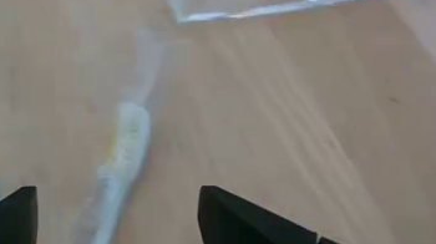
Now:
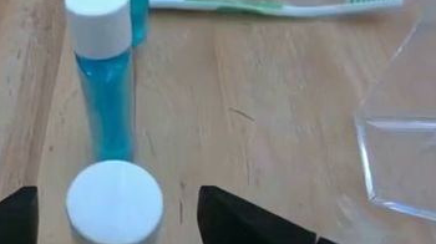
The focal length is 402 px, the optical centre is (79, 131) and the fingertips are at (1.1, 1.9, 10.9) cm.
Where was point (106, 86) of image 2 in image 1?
out of view
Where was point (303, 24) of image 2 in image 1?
out of view
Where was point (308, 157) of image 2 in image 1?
[120, 2]
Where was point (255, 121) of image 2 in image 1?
out of view
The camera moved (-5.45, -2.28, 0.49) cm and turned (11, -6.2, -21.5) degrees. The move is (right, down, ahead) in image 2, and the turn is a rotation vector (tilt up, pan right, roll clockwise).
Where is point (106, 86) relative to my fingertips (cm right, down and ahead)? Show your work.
Same point in image 1: out of view, so can't triangulate
Estimated depth ≈ 15.5 cm
Right of the camera = (x - centre x) × depth / focal length = (106 - 79) × 15.5 / 402 = 1.0 cm
Down from the camera = (y - centre y) × depth / focal length = (86 - 131) × 15.5 / 402 = -1.7 cm
Offset = (right, down, depth) - fingertips = (1.0, -1.7, 15.5) - (1.1, 1.9, 10.9) = (-0.1, -3.6, 4.6) cm
Between the fingers? no
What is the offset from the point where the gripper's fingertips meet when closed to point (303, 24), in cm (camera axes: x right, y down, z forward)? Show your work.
Same point in image 1: out of view, so can't triangulate
Estimated depth ≈ 24.5 cm
Right of the camera = (x - centre x) × depth / focal length = (303 - 79) × 24.5 / 402 = 13.7 cm
Down from the camera = (y - centre y) × depth / focal length = (24 - 131) × 24.5 / 402 = -6.5 cm
Offset = (right, down, depth) - fingertips = (13.7, -6.5, 24.5) - (1.1, 1.9, 10.9) = (12.6, -8.4, 13.6) cm
Between the fingers? no
